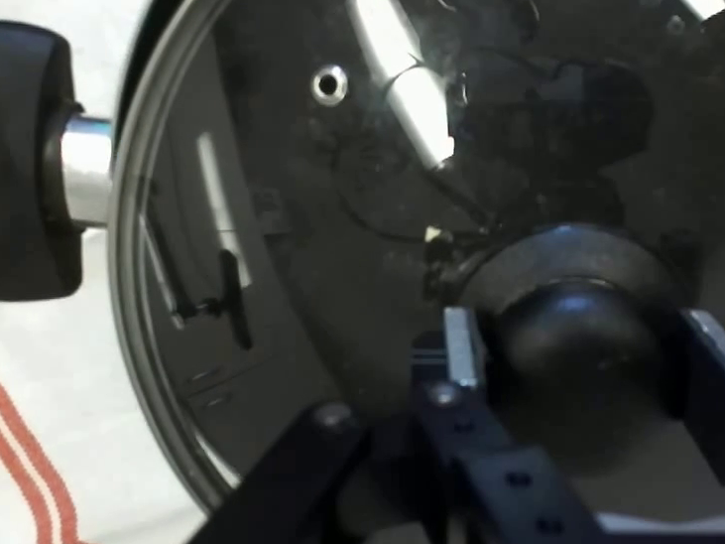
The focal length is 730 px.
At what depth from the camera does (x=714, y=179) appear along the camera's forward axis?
18.0cm

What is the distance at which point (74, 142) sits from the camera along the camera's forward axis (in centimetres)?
21.8

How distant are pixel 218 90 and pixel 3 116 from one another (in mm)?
64

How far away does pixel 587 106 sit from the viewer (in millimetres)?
179

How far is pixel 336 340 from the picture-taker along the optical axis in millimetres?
208

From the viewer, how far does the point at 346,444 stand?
4.39 inches

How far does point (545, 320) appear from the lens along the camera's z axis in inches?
5.90

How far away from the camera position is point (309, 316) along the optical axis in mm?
208

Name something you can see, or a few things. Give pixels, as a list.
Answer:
- glass lid (587,167)

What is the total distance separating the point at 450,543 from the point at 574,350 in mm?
55

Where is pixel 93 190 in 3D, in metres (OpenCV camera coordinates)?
(-0.077, -0.024, 0.221)

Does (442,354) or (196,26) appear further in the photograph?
(196,26)

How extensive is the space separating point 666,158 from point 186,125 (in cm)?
12.5

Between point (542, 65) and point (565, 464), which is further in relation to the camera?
point (542, 65)

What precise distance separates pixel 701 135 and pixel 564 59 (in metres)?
0.040

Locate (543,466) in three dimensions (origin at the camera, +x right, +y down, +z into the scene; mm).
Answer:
(25, 27, 97)

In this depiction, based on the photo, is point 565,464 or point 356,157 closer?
point 565,464

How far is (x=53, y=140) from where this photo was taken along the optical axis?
218 mm
